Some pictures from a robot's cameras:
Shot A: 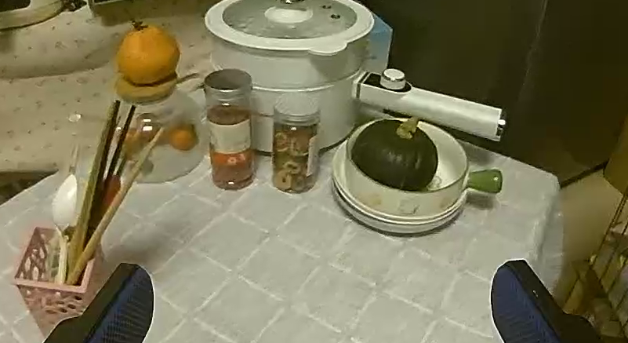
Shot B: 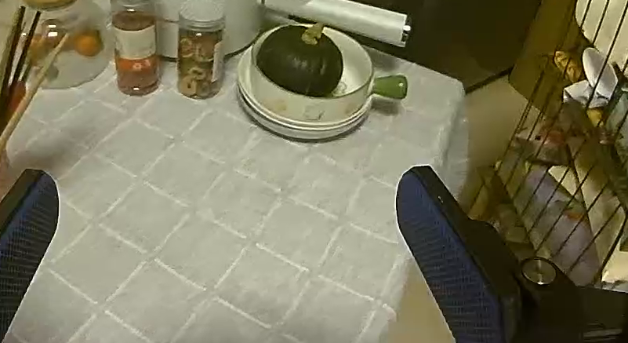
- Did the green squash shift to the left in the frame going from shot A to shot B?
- Yes.
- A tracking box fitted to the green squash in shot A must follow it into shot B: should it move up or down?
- Up.
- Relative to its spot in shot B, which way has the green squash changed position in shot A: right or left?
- Right.
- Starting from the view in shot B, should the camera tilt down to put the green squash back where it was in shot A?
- No.
